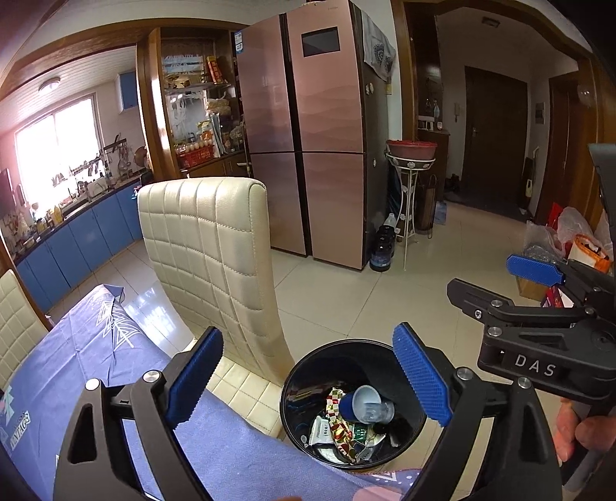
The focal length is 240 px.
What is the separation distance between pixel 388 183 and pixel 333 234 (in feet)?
2.16

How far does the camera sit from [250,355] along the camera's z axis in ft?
1.58

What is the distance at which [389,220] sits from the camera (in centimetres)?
179.4

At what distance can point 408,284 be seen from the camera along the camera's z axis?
1.44 meters

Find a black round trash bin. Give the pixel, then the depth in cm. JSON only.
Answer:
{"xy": [308, 370], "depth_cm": 37.0}

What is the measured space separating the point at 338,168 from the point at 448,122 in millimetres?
2838

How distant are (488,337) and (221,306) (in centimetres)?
42.9

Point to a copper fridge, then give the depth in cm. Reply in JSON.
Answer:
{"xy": [308, 135], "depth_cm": 121.8}

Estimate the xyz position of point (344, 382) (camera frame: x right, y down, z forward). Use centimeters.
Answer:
(7.8, 25.5, 45.5)

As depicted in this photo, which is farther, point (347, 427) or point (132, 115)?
point (132, 115)

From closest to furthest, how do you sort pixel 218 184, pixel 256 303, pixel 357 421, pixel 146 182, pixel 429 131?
1. pixel 218 184
2. pixel 256 303
3. pixel 357 421
4. pixel 146 182
5. pixel 429 131

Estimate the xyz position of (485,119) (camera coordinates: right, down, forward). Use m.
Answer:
(2.568, -2.069, 2.228)

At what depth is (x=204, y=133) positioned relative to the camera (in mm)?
1555

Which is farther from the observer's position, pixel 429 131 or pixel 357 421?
pixel 429 131

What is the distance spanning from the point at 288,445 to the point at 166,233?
1.433ft

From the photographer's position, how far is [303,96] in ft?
3.56

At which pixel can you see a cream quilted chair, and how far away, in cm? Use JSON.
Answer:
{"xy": [216, 262], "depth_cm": 36.1}

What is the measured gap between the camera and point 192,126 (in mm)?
1623

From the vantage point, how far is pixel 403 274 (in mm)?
1532

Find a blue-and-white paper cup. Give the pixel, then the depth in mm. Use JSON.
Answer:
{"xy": [362, 399], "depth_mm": 424}

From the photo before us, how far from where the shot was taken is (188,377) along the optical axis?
73 millimetres

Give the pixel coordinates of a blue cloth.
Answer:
(77,366)
